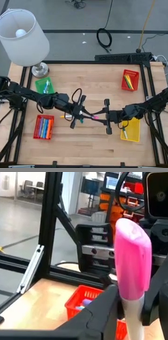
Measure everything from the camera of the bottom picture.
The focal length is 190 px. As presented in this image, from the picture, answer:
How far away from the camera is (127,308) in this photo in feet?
0.30

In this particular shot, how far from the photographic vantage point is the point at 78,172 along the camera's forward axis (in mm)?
4857

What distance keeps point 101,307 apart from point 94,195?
491.3 cm

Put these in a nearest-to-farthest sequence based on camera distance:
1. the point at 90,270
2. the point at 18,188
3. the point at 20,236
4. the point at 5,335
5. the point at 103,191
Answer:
the point at 5,335 < the point at 90,270 < the point at 103,191 < the point at 20,236 < the point at 18,188

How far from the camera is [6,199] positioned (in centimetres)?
581.6

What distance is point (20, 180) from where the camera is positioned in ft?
18.17

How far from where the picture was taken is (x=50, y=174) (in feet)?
1.76

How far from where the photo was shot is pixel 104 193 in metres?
2.57

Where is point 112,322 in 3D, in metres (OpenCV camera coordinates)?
(0.012, 0.027, 0.076)

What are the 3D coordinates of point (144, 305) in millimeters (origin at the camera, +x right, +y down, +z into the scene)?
(32, 26, 96)

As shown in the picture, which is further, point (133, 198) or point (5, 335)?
point (133, 198)

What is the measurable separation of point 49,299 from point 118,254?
18.87 inches

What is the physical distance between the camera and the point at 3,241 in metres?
3.22

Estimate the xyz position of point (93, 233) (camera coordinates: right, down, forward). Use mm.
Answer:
(11, -24, 202)

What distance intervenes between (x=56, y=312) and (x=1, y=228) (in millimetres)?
3725

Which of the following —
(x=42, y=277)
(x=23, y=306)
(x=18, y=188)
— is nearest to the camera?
(x=23, y=306)

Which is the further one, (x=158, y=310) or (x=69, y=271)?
(x=69, y=271)

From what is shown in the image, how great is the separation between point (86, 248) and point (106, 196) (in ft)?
8.14

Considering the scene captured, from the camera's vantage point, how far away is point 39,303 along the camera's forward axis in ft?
1.64

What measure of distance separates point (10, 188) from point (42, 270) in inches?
222.86

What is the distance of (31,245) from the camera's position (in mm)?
3399

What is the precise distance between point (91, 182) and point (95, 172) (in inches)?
10.93

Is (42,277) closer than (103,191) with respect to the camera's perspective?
Yes
